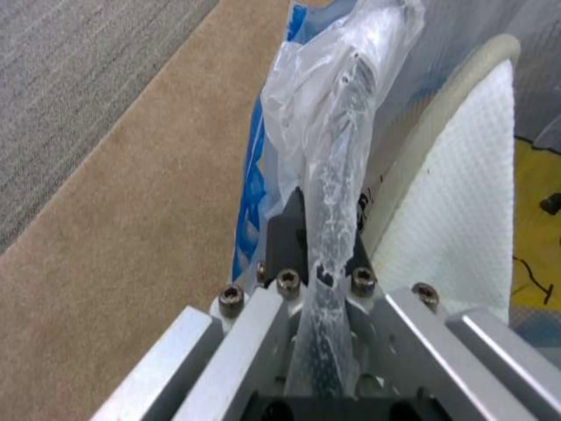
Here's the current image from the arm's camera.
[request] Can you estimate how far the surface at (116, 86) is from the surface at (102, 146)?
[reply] 4.5 inches
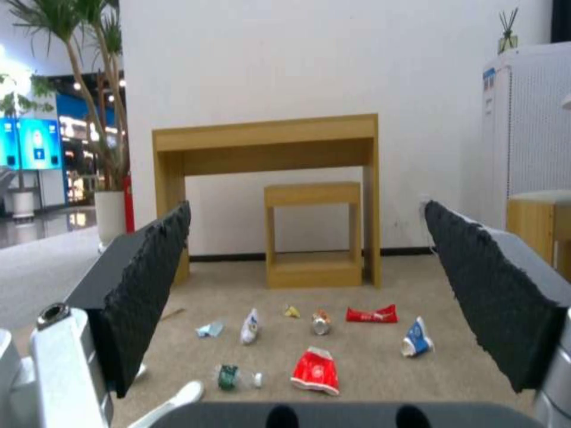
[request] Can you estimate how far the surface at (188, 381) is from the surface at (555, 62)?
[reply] 83.1 inches
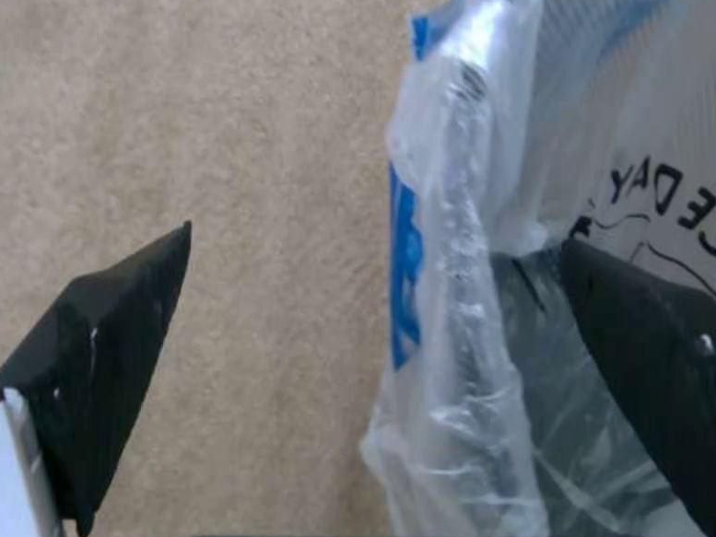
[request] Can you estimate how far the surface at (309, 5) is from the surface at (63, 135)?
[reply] 9.4 inches
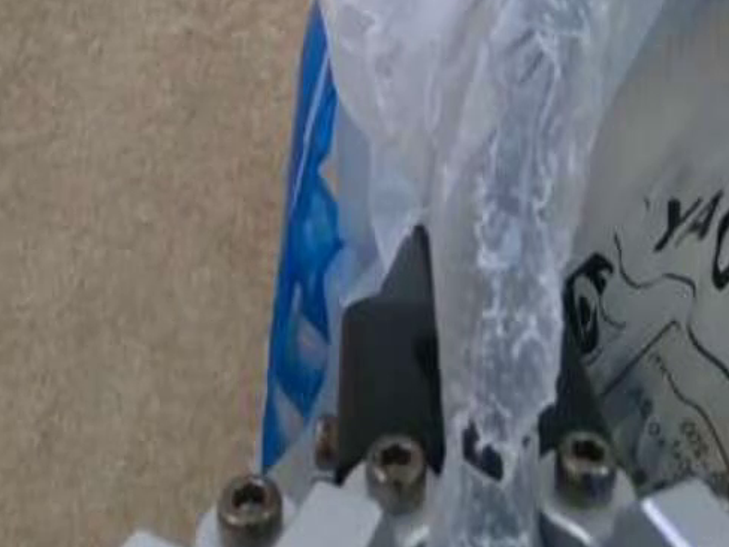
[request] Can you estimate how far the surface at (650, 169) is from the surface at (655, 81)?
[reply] 1.0 inches
